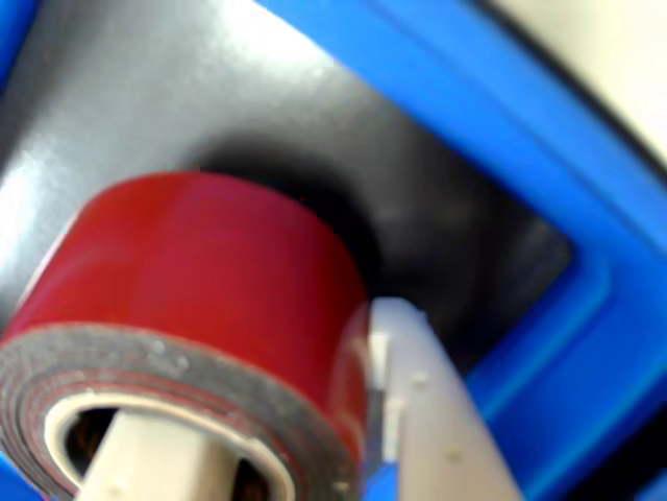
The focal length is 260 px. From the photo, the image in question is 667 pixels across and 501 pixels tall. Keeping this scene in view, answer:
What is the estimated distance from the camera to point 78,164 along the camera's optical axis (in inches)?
4.54

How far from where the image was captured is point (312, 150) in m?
0.111

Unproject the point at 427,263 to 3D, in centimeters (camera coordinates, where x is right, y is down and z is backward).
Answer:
(5.1, 0.7, -12.8)

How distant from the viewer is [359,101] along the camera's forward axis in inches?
4.12

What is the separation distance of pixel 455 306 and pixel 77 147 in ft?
0.641

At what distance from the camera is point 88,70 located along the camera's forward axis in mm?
102

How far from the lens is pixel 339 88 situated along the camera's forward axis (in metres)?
0.103

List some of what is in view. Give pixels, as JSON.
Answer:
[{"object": "red roll", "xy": [199, 283]}, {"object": "blue box", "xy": [542, 219]}]

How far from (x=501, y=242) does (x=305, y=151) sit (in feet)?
0.333

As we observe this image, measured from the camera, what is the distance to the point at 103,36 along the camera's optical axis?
3.86 inches

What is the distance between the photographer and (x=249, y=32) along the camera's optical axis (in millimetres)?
97

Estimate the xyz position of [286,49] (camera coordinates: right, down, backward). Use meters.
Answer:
(-0.016, -0.078, -0.099)

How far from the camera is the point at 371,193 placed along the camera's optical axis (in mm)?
117

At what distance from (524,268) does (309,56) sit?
0.138 meters
